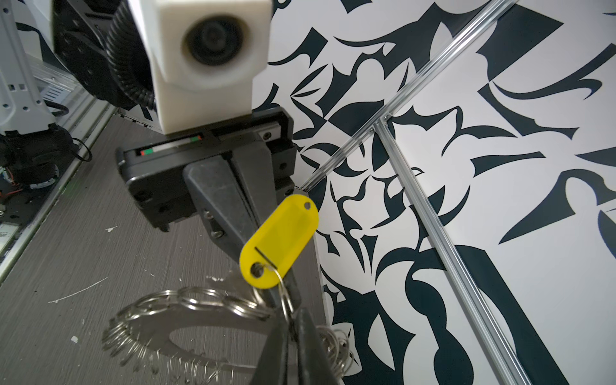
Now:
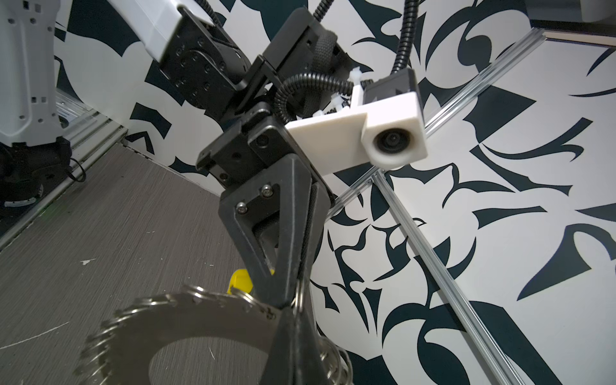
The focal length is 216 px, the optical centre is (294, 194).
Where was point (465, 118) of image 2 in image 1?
[479, 50]
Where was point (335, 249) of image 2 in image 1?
[337, 200]
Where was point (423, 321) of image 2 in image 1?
[411, 263]
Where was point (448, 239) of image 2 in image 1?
[443, 187]
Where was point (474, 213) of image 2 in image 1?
[472, 160]
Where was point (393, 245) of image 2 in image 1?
[390, 195]
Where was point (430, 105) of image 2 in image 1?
[440, 36]
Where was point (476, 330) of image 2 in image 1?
[456, 271]
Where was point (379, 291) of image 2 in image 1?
[375, 237]
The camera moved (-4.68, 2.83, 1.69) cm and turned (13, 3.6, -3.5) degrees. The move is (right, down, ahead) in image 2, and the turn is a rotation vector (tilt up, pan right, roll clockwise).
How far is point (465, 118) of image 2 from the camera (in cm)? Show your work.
Match in image 1: (479, 50)
Lens distortion: small, but non-square pixels can throw off triangulation
Estimated depth ~ 65.1 cm
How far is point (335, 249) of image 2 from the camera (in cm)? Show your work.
Match in image 1: (337, 200)
Lens distortion: small
Without the rotation = (337, 200) rotated by (-13, -3.6, 3.5) degrees = (322, 252)
Shift in x = 322 - 335 = -13 px
Pixels from centre = 322 - 294 = 28 px
Depth = (focal length * move right - pixels from centre * move ahead) / shift = (216 * (-4.68) - 28 * 1.69) / (-13) = (-1010.88 - 47.32) / (-13) = -1058.2 / (-13) = 81.4 cm
